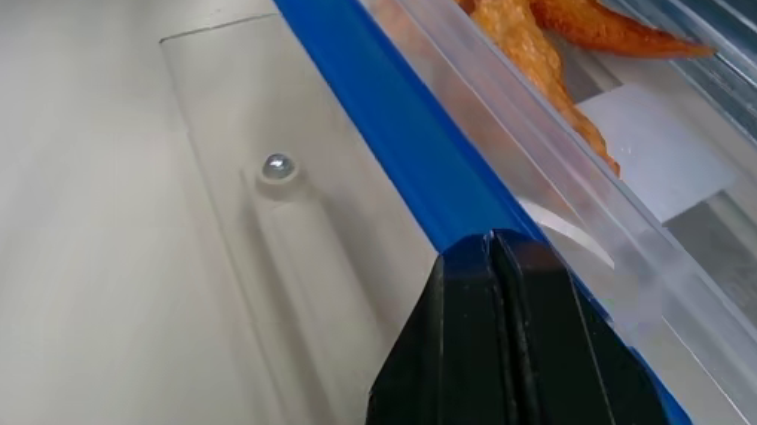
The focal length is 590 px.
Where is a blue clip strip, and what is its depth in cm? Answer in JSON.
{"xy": [382, 124], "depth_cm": 13.1}
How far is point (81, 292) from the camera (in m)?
0.174
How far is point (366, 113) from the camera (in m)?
0.133
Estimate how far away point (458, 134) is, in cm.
12.6
